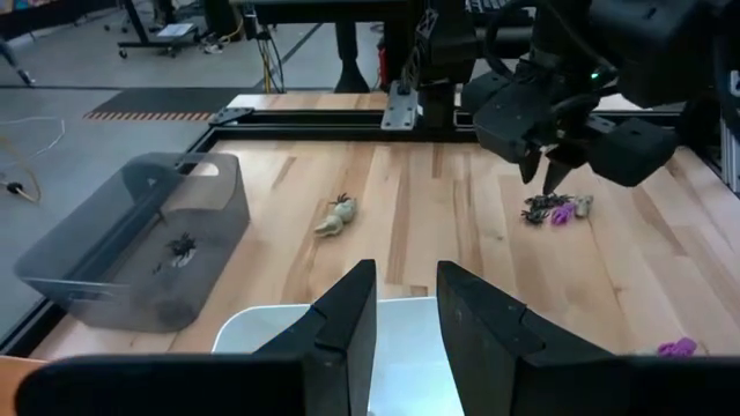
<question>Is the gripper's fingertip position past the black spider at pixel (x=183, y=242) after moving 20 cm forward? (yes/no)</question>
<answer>no</answer>
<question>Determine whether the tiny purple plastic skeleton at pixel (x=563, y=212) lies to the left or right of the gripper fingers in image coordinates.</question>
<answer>right</answer>
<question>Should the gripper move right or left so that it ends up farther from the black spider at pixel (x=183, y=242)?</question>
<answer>right</answer>
